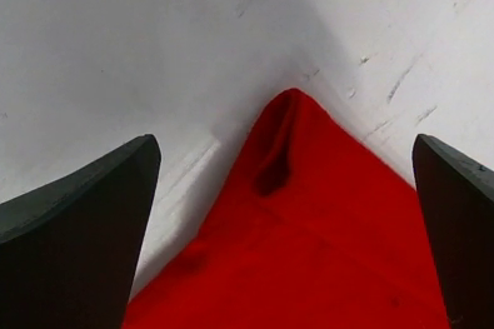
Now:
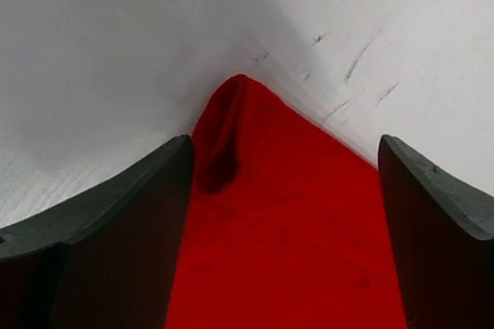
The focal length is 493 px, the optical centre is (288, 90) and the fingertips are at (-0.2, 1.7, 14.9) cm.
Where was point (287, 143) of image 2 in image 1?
[332, 157]
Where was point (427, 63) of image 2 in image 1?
[465, 88]
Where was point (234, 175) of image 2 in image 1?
[285, 182]
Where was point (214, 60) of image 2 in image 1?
[268, 75]
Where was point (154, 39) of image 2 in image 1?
[216, 52]
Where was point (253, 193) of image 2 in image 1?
[298, 201]
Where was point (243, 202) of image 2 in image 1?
[287, 209]
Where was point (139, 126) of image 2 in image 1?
[195, 135]
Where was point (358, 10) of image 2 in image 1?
[403, 35]
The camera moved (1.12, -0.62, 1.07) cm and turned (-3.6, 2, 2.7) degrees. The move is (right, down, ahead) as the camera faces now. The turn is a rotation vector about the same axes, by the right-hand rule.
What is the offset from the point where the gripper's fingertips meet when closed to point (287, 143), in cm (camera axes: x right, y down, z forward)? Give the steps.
Match in image 1: (332, 157)
Lens distortion: small
With the camera's turn undone = (332, 157) rotated by (3.6, -2, -2.7) degrees = (317, 124)
Parallax in x = 317 - 287 = 30 px
Pixels from centre = 317 - 288 = 29 px
Depth = (focal length · move right - pixels from centre · move ahead) / parallax = (493 · 1.12 - 29 · 1.07) / 30 = (552.16 - 31.03) / 30 = 521.13 / 30 = 17.4 cm
Right of the camera = (x - centre x) · depth / focal length = (287 - 288) · 17.4 / 493 = 0.0 cm
Down from the camera = (y - centre y) · depth / focal length = (143 - 90) · 17.4 / 493 = 1.9 cm
Offset = (right, down, depth) - fingertips = (0.0, 1.9, 17.4) - (-0.2, 1.7, 14.9) = (0.2, 0.2, 2.5) cm
Between the fingers? no
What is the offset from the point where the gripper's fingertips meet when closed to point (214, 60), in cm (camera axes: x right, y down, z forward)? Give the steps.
Match in image 1: (268, 75)
Lens distortion: small
With the camera's turn undone = (268, 75) rotated by (3.6, -2, -2.7) degrees = (249, 45)
Parallax in x = 249 - 214 = 35 px
Pixels from centre = 249 - 288 = -39 px
Depth = (focal length · move right - pixels from centre · move ahead) / parallax = (493 · 1.12 - (-39) · 1.07) / 35 = (552.16 - (-41.73)) / 35 = 593.89 / 35 = 17.0 cm
Right of the camera = (x - centre x) · depth / focal length = (214 - 288) · 17.0 / 493 = -2.6 cm
Down from the camera = (y - centre y) · depth / focal length = (60 - 90) · 17.0 / 493 = -1.0 cm
Offset = (right, down, depth) - fingertips = (-2.6, -1.0, 17.0) - (-0.2, 1.7, 14.9) = (-2.4, -2.7, 2.1) cm
Between the fingers? no
